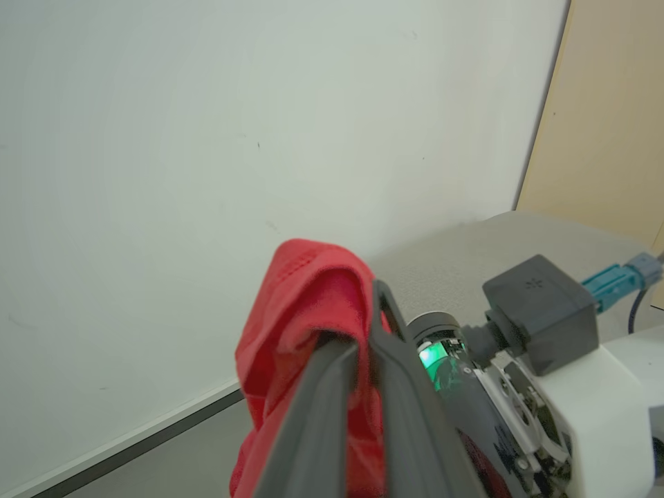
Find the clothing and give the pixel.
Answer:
[306,303]

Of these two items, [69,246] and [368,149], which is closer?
[69,246]

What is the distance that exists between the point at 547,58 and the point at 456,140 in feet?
2.182

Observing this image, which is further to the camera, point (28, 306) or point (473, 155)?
point (473, 155)

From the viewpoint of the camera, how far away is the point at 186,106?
0.558m

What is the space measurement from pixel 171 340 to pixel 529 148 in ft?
4.819

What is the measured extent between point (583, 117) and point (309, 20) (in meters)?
1.055

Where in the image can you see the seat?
(499, 243)

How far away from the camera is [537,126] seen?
4.401ft

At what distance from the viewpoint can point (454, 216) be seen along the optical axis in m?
1.217

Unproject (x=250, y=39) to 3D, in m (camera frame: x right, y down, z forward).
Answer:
(-0.137, -0.355, 0.588)

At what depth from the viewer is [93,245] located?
1.733ft

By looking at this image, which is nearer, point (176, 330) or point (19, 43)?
point (19, 43)

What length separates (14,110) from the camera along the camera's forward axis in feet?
1.409

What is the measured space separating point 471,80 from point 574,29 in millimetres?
493

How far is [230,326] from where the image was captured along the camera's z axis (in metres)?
0.736

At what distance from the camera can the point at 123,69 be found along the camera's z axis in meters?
0.491

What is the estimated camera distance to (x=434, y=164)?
1035 mm

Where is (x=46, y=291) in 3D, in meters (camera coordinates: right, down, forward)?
(-0.416, 0.062, 0.505)
